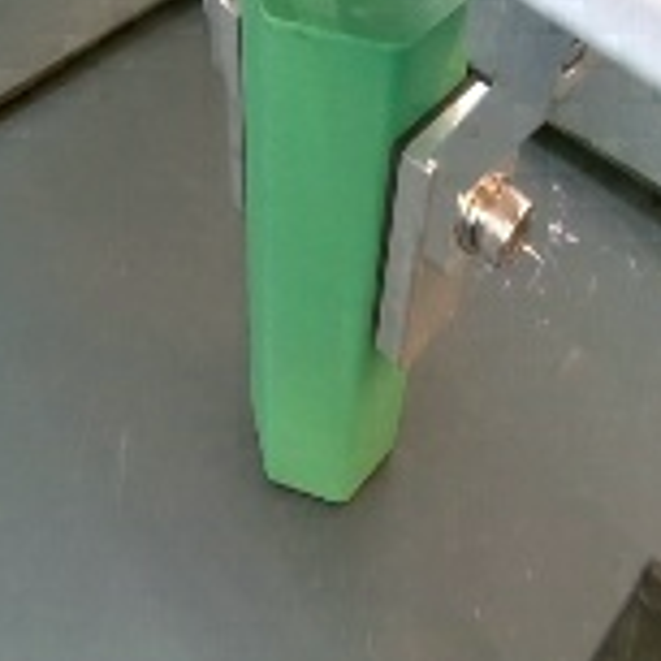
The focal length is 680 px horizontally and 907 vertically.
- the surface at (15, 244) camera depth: 22.7cm
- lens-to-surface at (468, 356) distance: 20.7cm
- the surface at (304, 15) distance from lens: 11.3cm
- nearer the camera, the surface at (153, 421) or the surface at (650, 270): the surface at (153, 421)
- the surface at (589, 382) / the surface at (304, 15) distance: 13.1cm
